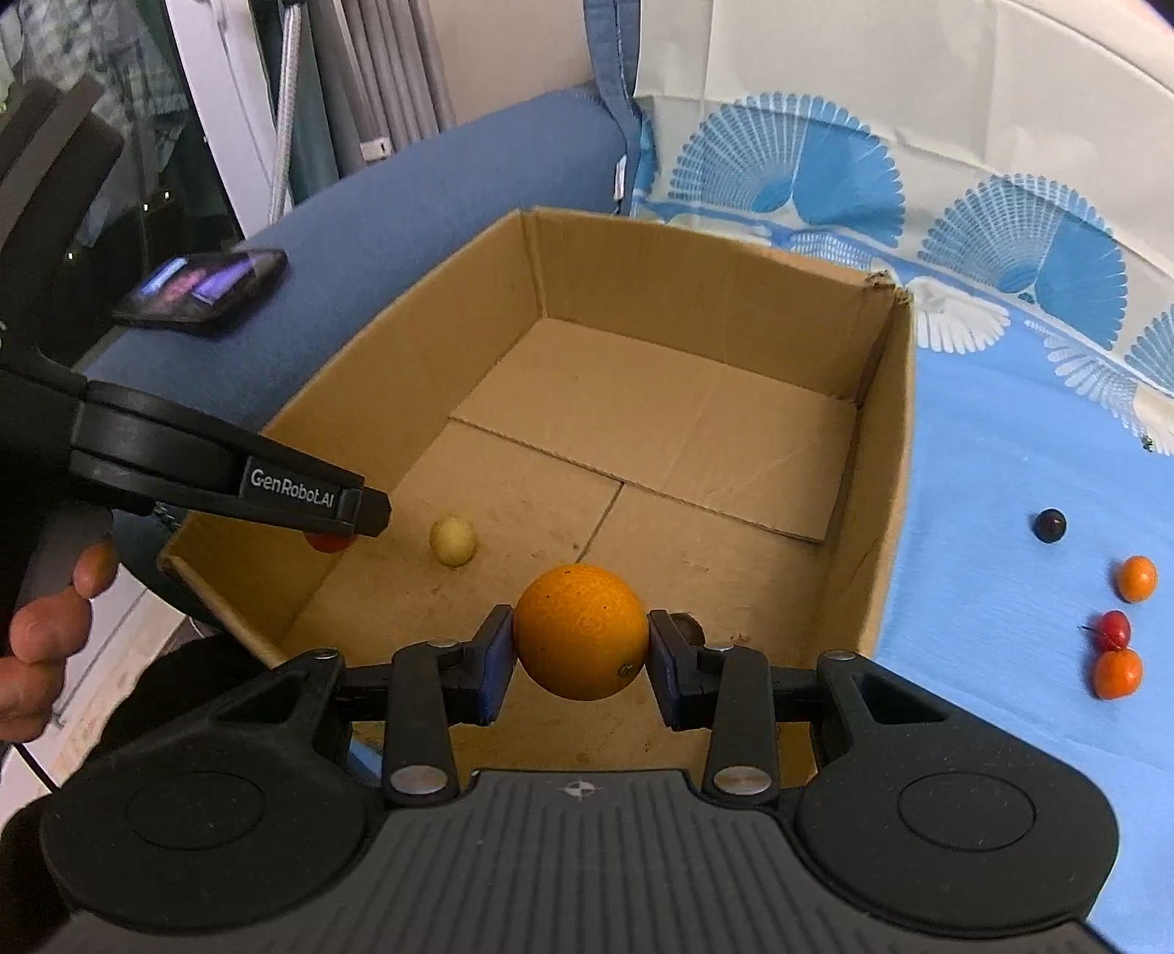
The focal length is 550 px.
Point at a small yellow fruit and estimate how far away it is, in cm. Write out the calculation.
Position in the image: (453, 541)
Edges: (453, 516), (453, 569)
Apparent span = 569 - 516 = 53 px
Actual span ≈ 2.9 cm
Distance from the camera = focal length × actual span / apparent span = 550 × 2.9 / 53 = 30.1 cm
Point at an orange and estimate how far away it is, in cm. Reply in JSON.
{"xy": [580, 632], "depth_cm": 12.4}
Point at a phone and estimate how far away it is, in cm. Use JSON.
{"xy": [202, 290], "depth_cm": 27.3}
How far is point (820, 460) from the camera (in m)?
0.326
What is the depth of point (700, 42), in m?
0.442
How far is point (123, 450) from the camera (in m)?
0.080
